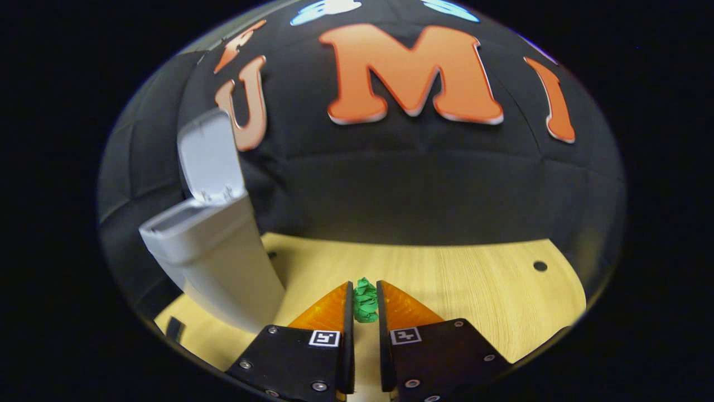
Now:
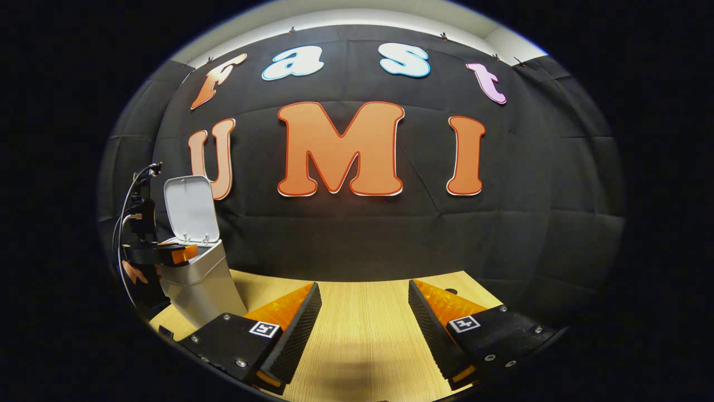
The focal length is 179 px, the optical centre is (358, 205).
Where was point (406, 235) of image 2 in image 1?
[508, 174]
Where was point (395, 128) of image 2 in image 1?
[475, 51]
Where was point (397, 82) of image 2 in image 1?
[455, 20]
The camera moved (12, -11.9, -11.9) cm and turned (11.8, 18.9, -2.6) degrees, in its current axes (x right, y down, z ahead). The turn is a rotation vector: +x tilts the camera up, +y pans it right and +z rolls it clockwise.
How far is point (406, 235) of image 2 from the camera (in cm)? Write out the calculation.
In image 1: (508, 174)
Lens distortion: too large to triangulate
Depth by eye ~ 63.8 cm
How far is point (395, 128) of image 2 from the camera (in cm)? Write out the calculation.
In image 1: (475, 51)
Lens distortion: too large to triangulate
Depth by eye ~ 53.6 cm
